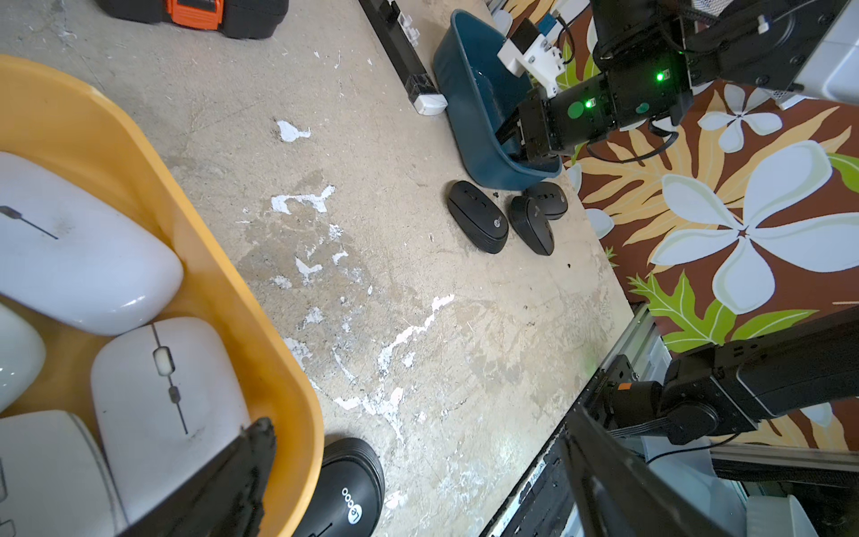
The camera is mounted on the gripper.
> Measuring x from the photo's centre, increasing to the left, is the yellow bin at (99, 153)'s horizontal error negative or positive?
positive
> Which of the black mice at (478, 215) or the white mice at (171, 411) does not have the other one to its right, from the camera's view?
the black mice
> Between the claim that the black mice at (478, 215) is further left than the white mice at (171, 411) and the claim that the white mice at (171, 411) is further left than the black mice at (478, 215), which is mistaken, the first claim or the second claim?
the first claim
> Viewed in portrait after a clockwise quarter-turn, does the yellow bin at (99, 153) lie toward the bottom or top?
top
